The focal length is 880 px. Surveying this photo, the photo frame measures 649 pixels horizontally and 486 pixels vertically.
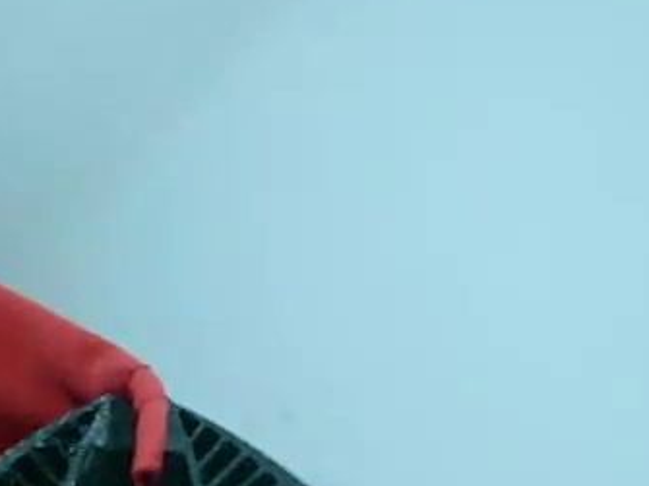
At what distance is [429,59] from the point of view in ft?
3.330

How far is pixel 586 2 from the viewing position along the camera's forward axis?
0.947m

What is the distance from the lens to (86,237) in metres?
1.136

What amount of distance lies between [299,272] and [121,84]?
60.5cm

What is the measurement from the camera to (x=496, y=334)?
2.442 ft

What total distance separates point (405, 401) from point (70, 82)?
3.111 feet

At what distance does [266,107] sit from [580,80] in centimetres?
39.2

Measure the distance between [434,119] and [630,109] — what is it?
193mm

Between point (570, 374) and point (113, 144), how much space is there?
30.68 inches

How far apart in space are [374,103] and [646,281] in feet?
1.315

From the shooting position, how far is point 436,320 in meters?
0.782

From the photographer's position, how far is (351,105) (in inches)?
40.56

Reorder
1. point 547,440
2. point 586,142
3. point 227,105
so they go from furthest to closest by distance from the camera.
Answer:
point 227,105, point 586,142, point 547,440

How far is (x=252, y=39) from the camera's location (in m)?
1.240

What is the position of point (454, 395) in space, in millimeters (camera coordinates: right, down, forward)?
(103, 123, 726)

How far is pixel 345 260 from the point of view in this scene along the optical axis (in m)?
0.879

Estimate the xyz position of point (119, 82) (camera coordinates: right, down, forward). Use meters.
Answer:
(-0.321, -0.254, 1.362)

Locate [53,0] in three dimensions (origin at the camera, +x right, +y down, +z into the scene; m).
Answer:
(-0.509, -0.458, 1.625)

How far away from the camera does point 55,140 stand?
4.412 ft

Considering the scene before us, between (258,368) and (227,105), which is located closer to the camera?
(258,368)

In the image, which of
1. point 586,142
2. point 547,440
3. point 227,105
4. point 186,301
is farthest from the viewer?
point 227,105

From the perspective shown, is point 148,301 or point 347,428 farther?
point 148,301
